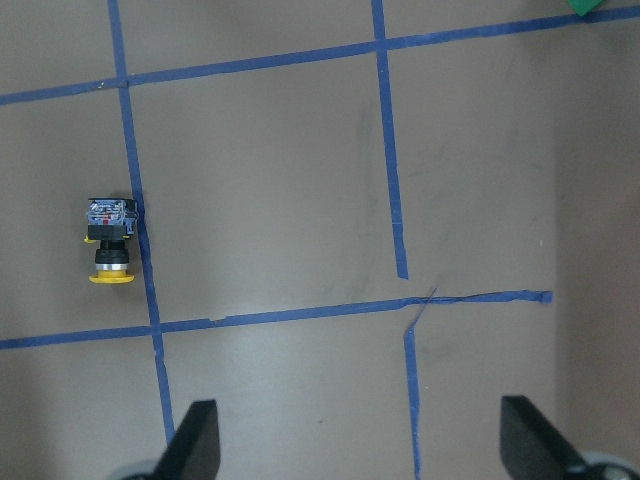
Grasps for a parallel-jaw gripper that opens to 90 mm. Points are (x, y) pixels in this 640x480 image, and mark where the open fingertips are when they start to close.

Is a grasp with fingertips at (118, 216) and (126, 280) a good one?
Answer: No

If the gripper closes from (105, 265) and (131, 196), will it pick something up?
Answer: No

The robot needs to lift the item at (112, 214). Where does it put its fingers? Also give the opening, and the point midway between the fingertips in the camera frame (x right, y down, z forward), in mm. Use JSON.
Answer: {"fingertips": [[113, 192], [127, 286]], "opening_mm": 90, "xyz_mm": [-191, -2, 441]}

